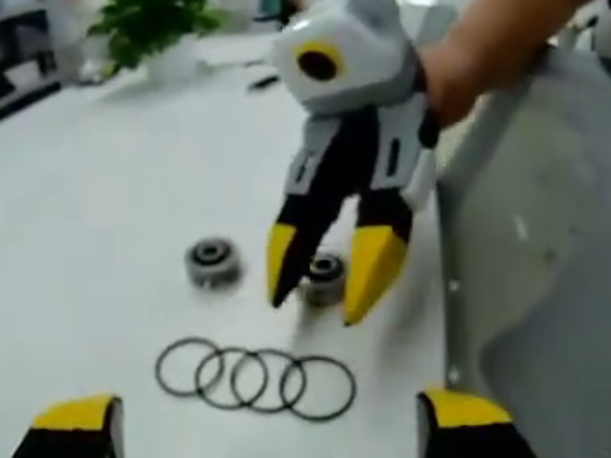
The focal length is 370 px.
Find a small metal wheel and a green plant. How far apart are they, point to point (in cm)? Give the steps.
Small metal wheel: at (214, 269), depth ~ 25.8 cm
Green plant: at (145, 19), depth ~ 73.0 cm
Gap across the image ~ 57.6 cm
Depth gap = 73.0 - 25.8 = 47.2 cm
Distance = sqrt(gap across the image**2 + depth gap**2) = sqrt(57.6**2 + 47.2**2) = 74.5 cm
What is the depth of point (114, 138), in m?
0.574
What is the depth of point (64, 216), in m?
0.375
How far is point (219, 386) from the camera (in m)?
0.200
